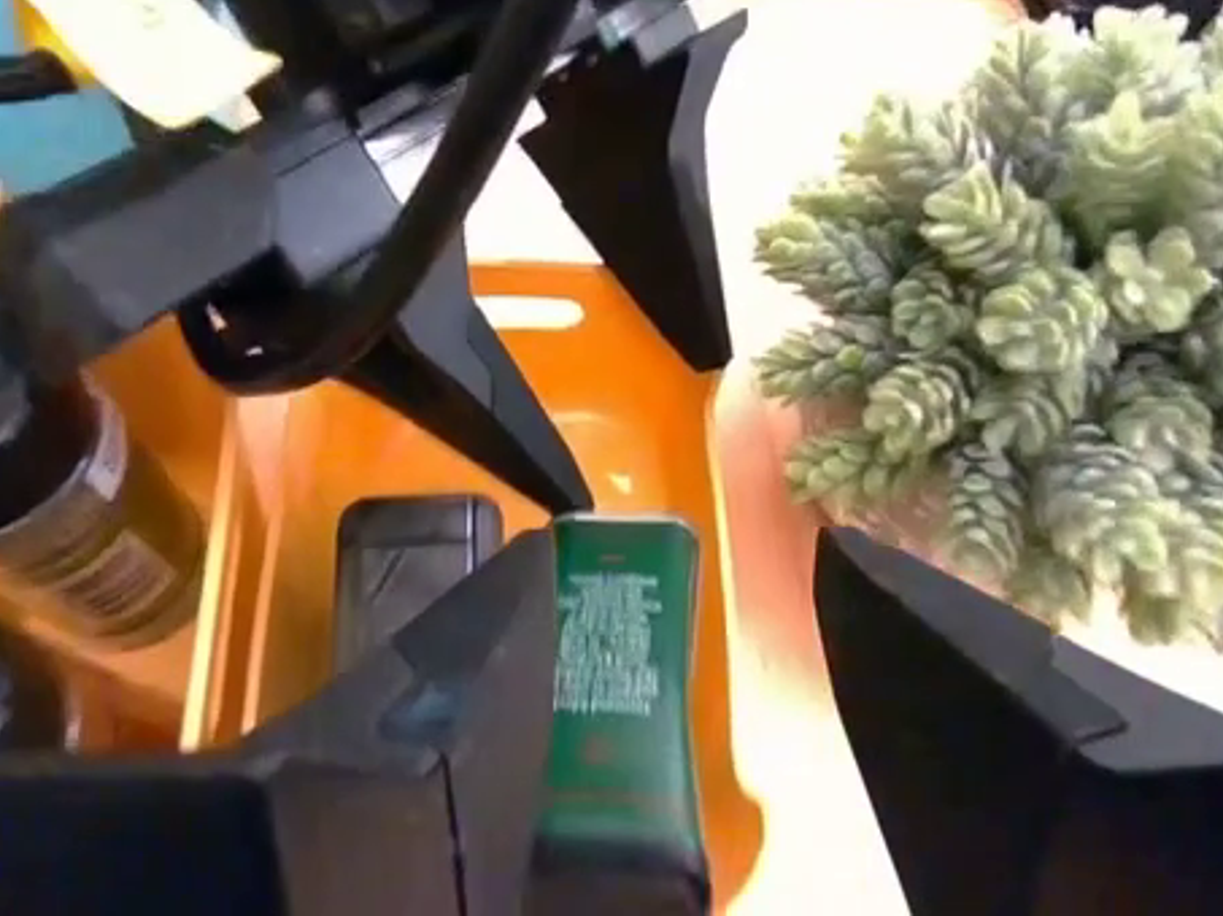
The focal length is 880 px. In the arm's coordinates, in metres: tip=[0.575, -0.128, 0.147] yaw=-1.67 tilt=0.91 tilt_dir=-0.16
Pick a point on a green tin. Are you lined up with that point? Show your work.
Green tin: pixel (616, 687)
Spot straight below the gripper: (640, 665)
Error right in the picture ≈ -0.004 m
Error up in the picture ≈ -0.003 m
Picture right, in the arm's axes = (cos(yaw), sin(yaw)) = (cos(-1.67), sin(-1.67)) = (-0.099, -0.995)
Picture up, in the arm's axes = (-sin(yaw), cos(yaw)) = (0.995, -0.099)
Move = error right × picture right + error up × picture up = -0.004 × (-0.099, -0.995) + (-0.003) × (0.995, -0.099) = (-0.003, 0.004) m
New position = tip + move = (0.575, -0.128) + (-0.003, 0.004) = (0.572, -0.124) m
Distance to move = √((-0.003)² + 0.004²) = 0.005 m
Lined up (within 0.02 m)? 0.005 < 0.02, so yes
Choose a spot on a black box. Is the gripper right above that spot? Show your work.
Black box: pixel (409, 563)
Spot straight below the gripper: (640, 665)
Error right in the picture ≈ -0.040 m
Error up in the picture ≈ 0.023 m
Picture right, in the arm's axes = (cos(yaw), sin(yaw)) = (cos(-1.67), sin(-1.67)) = (-0.099, -0.995)
Picture up, in the arm's axes = (-sin(yaw), cos(yaw)) = (0.995, -0.099)
Move = error right × picture right + error up × picture up = -0.040 × (-0.099, -0.995) + 0.023 × (0.995, -0.099) = (0.027, 0.038) m
New position = tip + move = (0.575, -0.128) + (0.027, 0.038) = (0.602, -0.090) m
Distance to move = √(0.027² + 0.038²) = 0.047 m
Lined up (within 0.02 m)? 0.047 ≥ 0.02, so no
